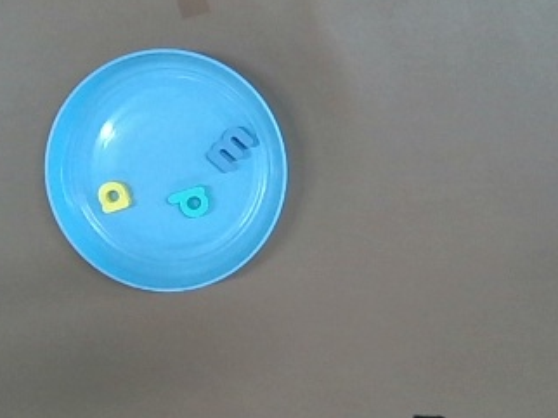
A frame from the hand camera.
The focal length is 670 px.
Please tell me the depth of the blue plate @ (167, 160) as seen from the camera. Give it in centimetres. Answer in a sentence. In this image, the depth of the blue plate @ (167, 160) is roughly 56.6 centimetres.
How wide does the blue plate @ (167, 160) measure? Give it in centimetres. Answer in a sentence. The blue plate @ (167, 160) has a width of 19.7 centimetres.
